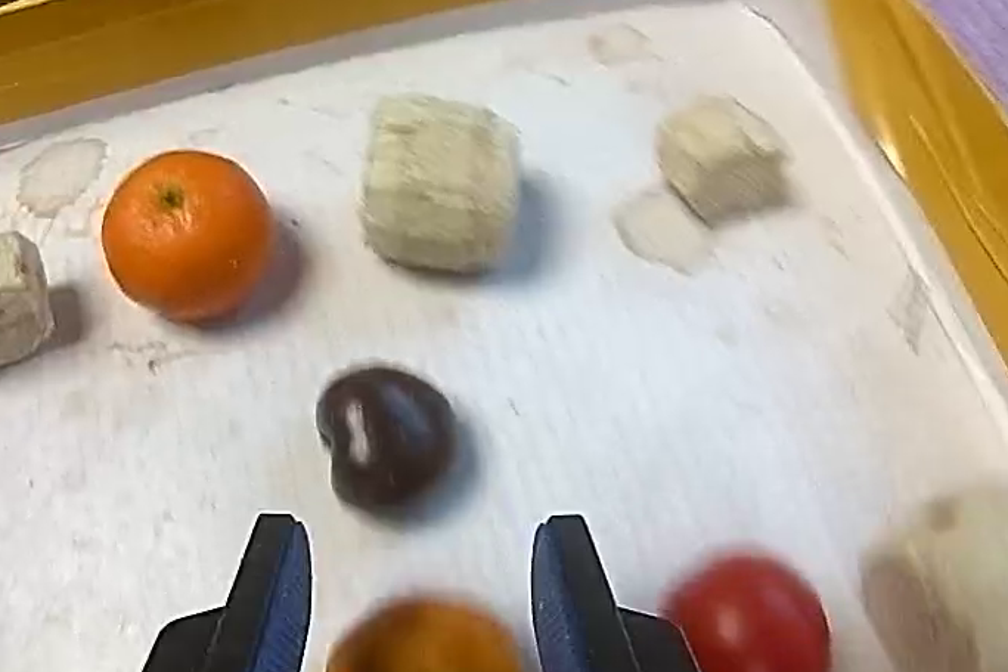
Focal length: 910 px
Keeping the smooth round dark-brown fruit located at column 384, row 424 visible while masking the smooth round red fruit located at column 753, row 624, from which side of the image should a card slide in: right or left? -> right
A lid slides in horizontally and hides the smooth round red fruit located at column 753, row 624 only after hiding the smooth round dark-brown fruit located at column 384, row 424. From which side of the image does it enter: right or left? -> left
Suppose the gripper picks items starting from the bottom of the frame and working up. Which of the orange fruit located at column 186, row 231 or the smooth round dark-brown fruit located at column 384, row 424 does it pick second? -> the orange fruit
